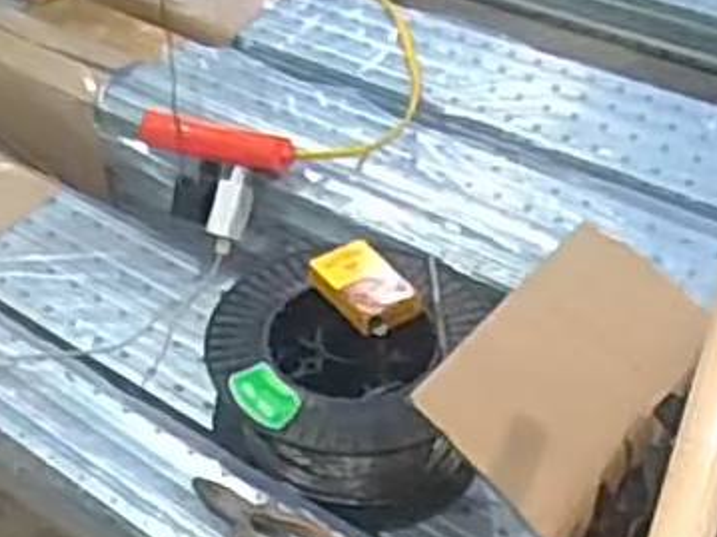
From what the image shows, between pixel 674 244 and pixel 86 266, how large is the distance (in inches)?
23.13

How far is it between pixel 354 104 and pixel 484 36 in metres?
0.20

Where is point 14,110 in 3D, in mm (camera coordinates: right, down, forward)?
(-404, -186, 1438)

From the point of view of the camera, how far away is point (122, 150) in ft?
4.34

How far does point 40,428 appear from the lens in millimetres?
1014

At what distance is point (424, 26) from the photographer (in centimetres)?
158.8

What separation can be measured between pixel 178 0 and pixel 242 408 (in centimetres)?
76.9

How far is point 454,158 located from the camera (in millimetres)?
1381

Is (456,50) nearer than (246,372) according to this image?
No

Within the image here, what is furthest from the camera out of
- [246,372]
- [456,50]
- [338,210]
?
[456,50]

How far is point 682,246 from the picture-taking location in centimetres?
128.8

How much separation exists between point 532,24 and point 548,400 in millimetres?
885

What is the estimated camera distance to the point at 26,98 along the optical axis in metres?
1.40

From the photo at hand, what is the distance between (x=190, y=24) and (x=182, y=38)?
50 mm

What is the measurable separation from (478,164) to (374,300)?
14.44 inches

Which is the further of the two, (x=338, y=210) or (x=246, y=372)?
(x=338, y=210)

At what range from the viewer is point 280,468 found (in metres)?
1.03

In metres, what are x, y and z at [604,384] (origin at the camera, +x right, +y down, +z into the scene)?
(0.176, 0.083, 0.940)

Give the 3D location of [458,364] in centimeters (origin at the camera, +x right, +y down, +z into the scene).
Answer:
(6.8, 6.6, 88.6)

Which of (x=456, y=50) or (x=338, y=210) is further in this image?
(x=456, y=50)

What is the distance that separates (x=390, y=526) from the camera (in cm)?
103.3

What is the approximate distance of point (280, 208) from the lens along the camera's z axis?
126.8 cm

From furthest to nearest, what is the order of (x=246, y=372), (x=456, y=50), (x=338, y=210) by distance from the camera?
(x=456, y=50), (x=338, y=210), (x=246, y=372)
